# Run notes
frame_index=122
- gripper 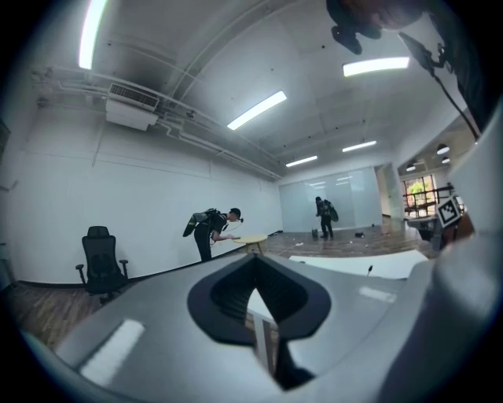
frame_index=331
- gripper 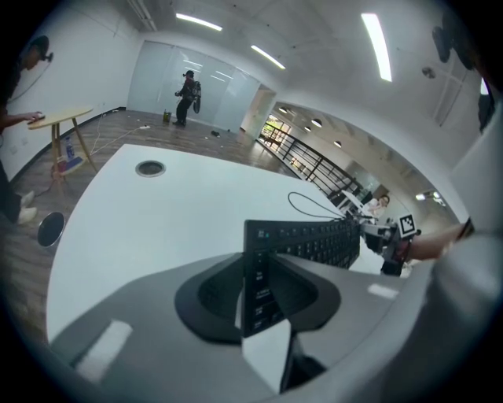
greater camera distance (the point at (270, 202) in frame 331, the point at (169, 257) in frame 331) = the point at (270, 202) in frame 331
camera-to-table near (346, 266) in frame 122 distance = 0.51m
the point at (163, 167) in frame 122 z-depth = 1.95m
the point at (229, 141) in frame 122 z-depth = 3.26m
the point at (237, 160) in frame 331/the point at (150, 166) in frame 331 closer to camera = the point at (150, 166) in frame 331
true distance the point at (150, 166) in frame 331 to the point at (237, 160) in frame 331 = 2.17m
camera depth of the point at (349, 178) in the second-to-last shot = 3.56m
